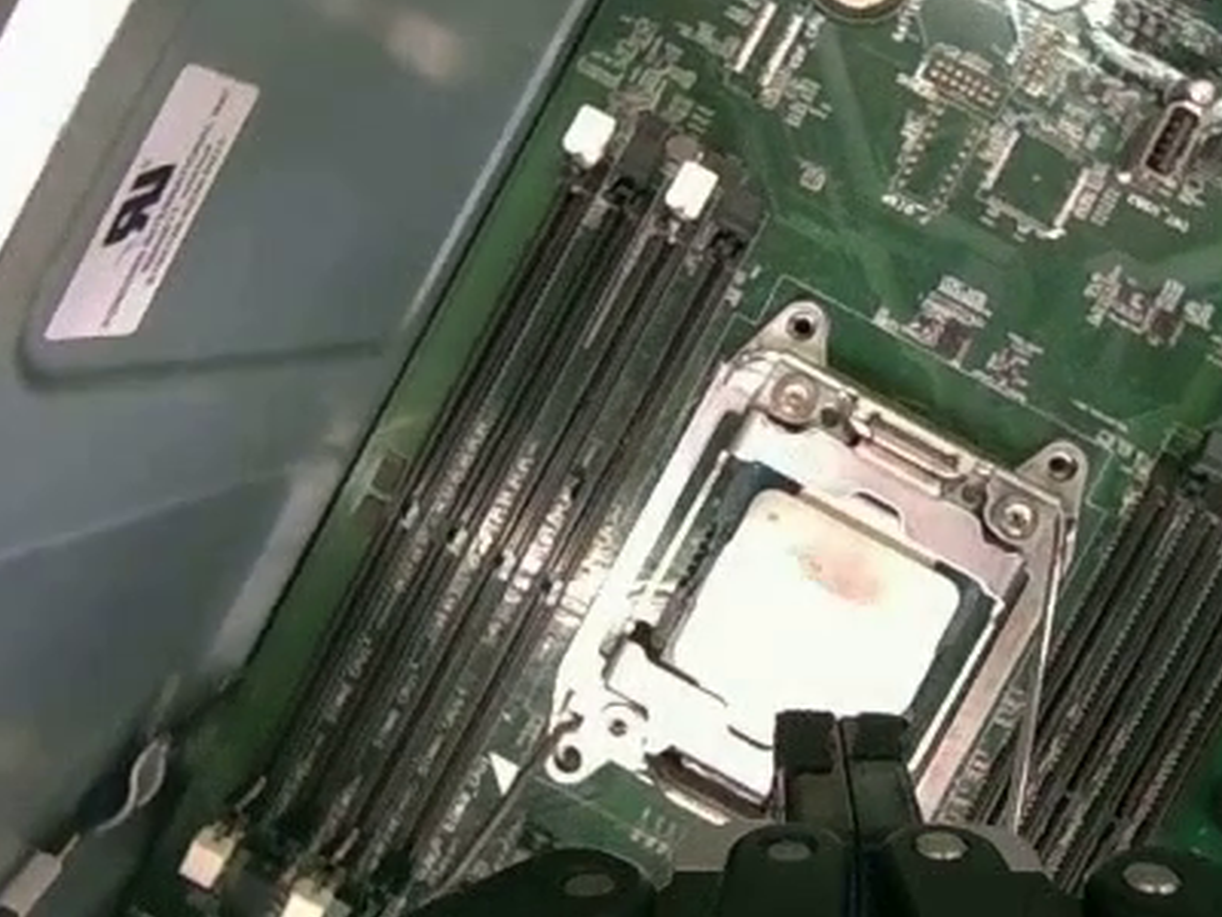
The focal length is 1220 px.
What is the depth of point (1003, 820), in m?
0.23
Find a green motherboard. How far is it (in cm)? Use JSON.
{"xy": [1089, 209], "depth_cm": 22.9}
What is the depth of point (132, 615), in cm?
17.6
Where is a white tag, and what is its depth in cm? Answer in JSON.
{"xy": [166, 187], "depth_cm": 12.2}
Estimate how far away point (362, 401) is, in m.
0.22
